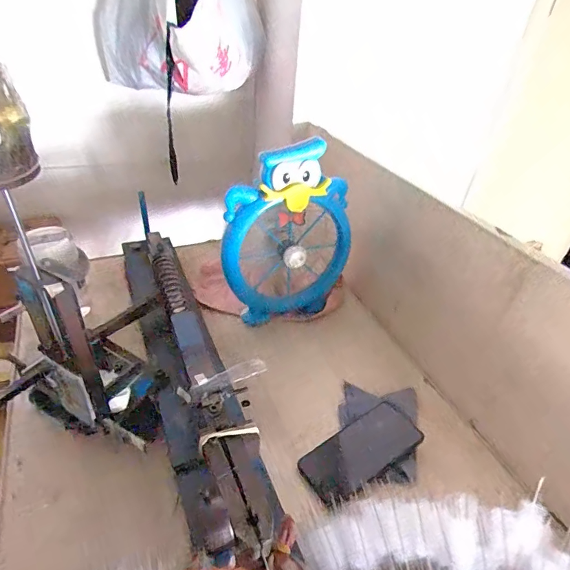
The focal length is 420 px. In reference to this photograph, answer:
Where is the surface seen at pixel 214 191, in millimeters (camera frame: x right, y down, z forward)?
(-258, -338, 1543)

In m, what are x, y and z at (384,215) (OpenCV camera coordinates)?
(0.172, -0.119, 0.731)

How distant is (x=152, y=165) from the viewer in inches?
51.16

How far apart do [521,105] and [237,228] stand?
4.530 feet

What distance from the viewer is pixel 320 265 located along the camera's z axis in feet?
2.895

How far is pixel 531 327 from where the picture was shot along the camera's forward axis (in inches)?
20.26

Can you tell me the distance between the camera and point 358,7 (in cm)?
97.7

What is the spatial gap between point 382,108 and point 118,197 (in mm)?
864

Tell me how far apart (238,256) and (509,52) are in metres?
1.251

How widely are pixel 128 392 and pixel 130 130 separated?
2.913 ft

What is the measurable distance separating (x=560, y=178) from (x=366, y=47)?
3.959ft

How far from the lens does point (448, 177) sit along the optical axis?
1.648m

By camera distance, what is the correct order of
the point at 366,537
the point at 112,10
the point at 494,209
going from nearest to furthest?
the point at 366,537
the point at 112,10
the point at 494,209

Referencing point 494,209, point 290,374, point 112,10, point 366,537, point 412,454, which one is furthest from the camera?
point 494,209

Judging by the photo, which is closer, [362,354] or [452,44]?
[362,354]

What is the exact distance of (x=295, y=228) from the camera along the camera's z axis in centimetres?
71.4

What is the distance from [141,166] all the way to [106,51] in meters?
0.440

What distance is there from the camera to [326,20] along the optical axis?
0.905 meters

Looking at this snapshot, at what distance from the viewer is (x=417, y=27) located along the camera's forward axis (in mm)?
1167

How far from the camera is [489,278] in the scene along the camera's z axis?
0.559m

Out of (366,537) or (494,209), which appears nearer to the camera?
(366,537)

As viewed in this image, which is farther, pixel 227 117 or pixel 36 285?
pixel 227 117

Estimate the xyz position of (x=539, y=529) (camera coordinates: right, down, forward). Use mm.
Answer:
(202, 195, 326)
